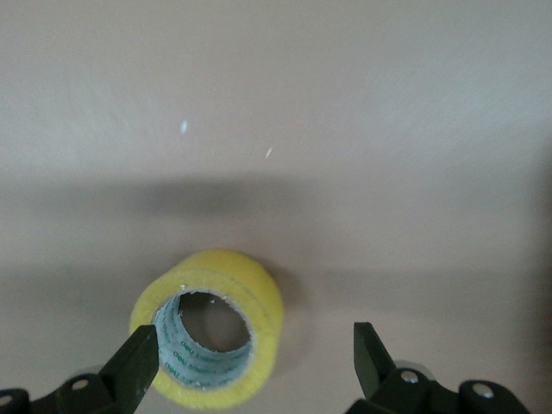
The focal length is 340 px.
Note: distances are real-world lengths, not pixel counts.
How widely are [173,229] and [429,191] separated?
0.19m

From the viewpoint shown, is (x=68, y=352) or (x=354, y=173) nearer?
(x=354, y=173)

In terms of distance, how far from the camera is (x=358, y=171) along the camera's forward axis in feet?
0.78

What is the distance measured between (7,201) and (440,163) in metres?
0.34

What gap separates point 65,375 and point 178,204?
18.6cm

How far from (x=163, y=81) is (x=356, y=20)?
0.14 meters

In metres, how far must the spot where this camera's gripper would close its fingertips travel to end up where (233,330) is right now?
0.10

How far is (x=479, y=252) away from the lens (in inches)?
9.32

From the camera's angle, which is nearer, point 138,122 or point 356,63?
point 356,63

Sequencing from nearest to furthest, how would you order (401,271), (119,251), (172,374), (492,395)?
(492,395)
(172,374)
(401,271)
(119,251)

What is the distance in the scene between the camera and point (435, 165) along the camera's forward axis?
0.23 metres

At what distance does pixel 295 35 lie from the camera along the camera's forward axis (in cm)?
22.9

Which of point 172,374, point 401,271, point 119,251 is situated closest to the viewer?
point 172,374

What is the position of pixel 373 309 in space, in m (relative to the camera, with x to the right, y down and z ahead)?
(0.073, 0.076, 0.252)

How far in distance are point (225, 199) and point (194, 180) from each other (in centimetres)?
2.8

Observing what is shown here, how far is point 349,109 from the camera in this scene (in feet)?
0.76

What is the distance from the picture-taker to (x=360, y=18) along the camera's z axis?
0.22m

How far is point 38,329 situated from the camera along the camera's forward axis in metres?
0.28

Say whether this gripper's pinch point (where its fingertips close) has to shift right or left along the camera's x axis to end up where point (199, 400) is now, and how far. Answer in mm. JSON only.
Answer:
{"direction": "left", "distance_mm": 39}

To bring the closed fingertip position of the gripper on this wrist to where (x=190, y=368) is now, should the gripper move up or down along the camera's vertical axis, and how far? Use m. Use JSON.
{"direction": "down", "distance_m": 0.050}

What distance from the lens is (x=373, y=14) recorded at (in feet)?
0.73

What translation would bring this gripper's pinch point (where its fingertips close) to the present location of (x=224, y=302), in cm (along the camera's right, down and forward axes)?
(-3.0, 1.2, 9.3)

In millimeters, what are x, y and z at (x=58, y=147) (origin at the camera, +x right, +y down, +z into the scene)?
(-172, -48, 258)

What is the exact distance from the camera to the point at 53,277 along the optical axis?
0.28 metres

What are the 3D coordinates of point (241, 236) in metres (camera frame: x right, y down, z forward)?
(-0.028, 0.022, 0.256)

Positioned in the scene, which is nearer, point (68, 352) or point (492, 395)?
point (492, 395)

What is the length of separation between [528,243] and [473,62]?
0.13 meters
